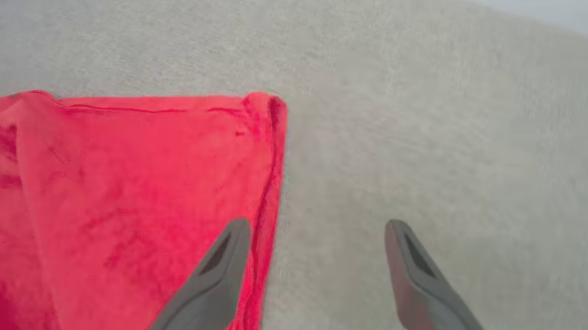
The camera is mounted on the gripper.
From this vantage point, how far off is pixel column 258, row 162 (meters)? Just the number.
0.251
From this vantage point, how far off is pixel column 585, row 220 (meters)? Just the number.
0.226
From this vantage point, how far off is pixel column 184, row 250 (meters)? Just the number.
0.226
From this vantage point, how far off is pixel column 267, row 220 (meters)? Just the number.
0.238
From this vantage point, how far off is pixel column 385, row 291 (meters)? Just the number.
0.217
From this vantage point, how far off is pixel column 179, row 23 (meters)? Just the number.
0.328
